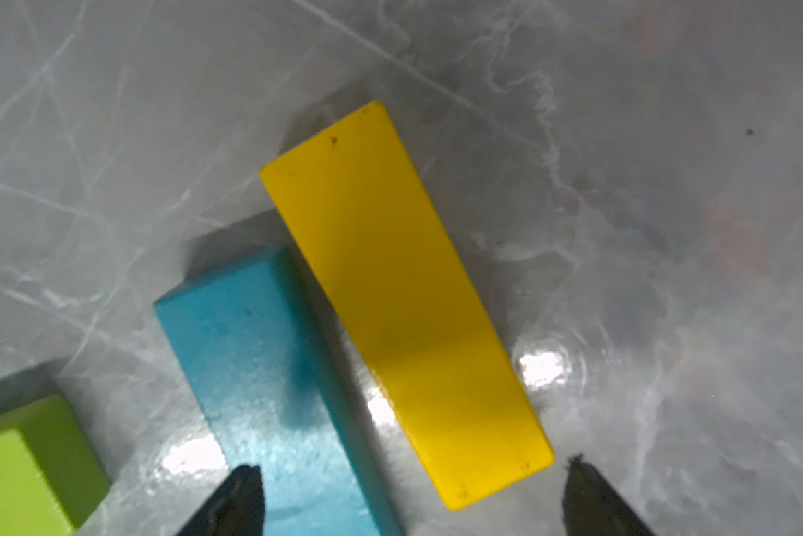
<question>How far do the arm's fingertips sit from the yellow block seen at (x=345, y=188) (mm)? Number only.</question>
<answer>61</answer>
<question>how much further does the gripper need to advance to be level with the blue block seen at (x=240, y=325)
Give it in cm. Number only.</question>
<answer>2.2</answer>
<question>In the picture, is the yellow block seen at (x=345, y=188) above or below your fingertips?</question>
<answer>above</answer>
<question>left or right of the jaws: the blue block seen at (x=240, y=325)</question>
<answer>left</answer>
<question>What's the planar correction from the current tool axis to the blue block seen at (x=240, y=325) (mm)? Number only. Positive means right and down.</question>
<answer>[-36, -22]</answer>
